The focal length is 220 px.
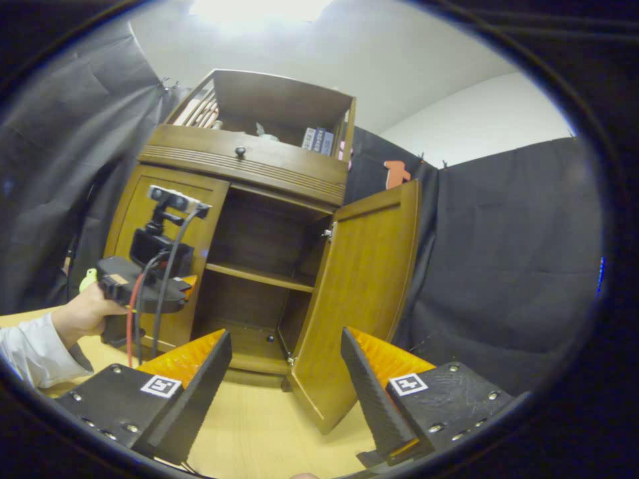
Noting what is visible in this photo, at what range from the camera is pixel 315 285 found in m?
0.498

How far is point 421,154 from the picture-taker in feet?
4.211

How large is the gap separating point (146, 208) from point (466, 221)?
135.1 cm

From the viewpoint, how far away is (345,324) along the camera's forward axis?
33.2cm

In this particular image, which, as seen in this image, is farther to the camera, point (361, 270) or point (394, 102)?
point (394, 102)

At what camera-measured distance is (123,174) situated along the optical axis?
548 millimetres

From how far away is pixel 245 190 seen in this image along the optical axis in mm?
466

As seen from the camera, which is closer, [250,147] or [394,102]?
[250,147]

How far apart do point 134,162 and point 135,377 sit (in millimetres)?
989

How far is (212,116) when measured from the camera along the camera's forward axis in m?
0.727

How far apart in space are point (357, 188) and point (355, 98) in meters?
0.497

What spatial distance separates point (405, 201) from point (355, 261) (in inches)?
5.89

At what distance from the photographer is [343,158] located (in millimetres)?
589

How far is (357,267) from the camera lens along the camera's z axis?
364 millimetres

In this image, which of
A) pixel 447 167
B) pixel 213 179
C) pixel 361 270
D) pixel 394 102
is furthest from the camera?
pixel 394 102

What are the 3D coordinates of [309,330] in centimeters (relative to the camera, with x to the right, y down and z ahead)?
(-1.6, 23.6, 44.5)

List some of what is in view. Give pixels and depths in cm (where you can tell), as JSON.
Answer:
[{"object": "desk", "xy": [257, 426]}, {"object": "white sleeve", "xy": [24, 352]}, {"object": "shoe cabinet", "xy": [251, 167], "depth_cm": 46.0}]

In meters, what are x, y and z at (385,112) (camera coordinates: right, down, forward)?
(0.795, -1.576, 1.885)
